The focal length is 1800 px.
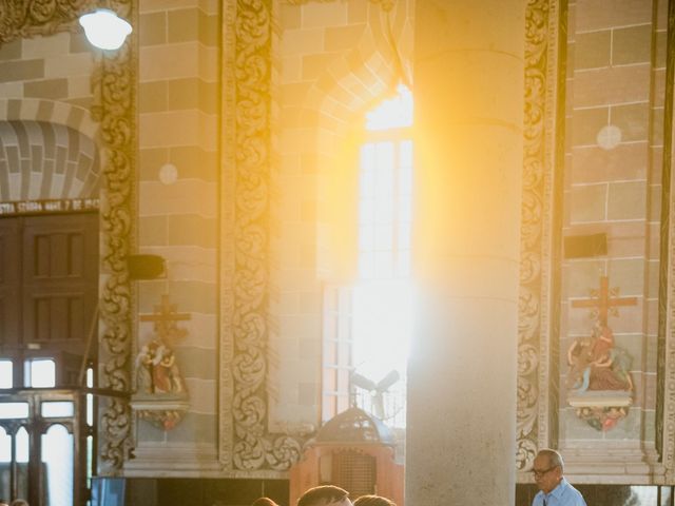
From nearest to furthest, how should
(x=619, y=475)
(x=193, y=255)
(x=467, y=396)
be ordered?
(x=467, y=396) < (x=619, y=475) < (x=193, y=255)

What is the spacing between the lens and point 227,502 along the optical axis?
1674 centimetres

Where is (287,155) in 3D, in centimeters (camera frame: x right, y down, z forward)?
(-49, -95, 1753)

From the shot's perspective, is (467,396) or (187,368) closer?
(467,396)

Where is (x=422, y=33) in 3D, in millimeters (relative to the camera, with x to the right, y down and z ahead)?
(330, -856, 6993)

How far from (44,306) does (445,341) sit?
504 inches

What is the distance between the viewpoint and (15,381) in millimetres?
18821

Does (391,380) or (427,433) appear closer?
(427,433)

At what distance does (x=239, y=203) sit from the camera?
17292 millimetres

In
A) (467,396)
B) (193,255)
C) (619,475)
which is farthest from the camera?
(193,255)

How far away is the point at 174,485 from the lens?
16.8 m

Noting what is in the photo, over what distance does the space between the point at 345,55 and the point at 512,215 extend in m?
10.5

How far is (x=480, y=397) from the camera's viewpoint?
22.0 feet

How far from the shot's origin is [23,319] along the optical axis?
62.4 feet

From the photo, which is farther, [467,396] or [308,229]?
[308,229]

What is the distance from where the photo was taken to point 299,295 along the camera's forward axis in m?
17.2

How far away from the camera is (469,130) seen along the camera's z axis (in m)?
6.80

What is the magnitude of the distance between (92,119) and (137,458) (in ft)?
11.6

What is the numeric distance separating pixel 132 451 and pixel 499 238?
10872 mm

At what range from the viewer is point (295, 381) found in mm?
17108

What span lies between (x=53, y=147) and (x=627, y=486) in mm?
7873

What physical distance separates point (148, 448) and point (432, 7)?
1070 cm

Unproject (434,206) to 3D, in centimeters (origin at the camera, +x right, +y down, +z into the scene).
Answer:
(37, -18, 689)
